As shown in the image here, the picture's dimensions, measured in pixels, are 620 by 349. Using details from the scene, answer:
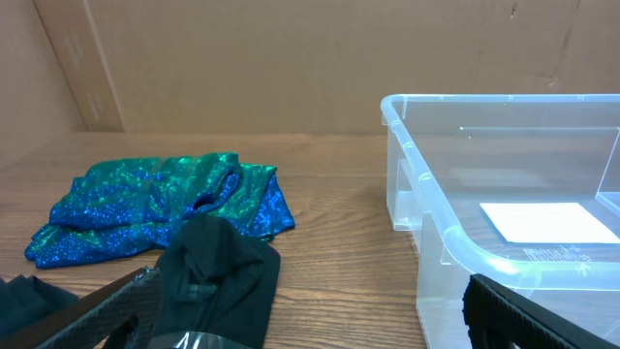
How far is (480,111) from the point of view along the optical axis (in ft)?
1.195

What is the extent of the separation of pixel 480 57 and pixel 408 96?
0.278 metres

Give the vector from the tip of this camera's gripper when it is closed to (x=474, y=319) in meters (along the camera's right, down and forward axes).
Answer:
(0.048, 0.008, -0.006)

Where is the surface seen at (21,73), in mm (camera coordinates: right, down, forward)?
(-507, -179, 544)

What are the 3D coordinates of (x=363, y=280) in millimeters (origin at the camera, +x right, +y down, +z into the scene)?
(50, 102, 306)

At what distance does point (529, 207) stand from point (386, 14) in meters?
0.362

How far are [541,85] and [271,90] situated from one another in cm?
48.6

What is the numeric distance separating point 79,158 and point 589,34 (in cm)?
88.9

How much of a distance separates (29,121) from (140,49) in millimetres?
243

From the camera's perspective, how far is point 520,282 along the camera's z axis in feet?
0.454

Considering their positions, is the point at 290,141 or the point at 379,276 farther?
the point at 290,141

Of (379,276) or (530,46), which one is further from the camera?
(530,46)

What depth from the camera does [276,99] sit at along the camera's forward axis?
595mm

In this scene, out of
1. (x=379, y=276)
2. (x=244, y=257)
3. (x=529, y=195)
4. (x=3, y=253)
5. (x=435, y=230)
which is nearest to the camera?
(x=435, y=230)

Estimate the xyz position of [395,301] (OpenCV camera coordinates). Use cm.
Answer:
(7.6, 11.5, 28.5)

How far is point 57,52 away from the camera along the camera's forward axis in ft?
1.901

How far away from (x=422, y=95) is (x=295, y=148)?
0.257m

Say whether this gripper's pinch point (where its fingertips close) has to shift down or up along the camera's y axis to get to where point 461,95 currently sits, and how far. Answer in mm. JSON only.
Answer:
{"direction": "up", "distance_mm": 126}

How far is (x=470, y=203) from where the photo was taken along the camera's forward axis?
40.4 centimetres

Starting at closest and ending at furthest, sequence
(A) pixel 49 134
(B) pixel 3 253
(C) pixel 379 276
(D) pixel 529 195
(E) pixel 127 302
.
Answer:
(E) pixel 127 302 < (C) pixel 379 276 < (B) pixel 3 253 < (D) pixel 529 195 < (A) pixel 49 134

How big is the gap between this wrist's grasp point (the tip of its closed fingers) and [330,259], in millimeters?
243

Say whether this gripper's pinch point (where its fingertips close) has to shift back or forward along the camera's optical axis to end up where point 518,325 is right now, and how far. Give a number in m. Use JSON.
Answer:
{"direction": "back", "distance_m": 0.025}

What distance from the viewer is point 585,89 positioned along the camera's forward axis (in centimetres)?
55.7

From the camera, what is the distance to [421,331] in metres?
0.259

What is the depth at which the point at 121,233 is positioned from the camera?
332 millimetres

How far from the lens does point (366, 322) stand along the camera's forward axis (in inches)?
10.55
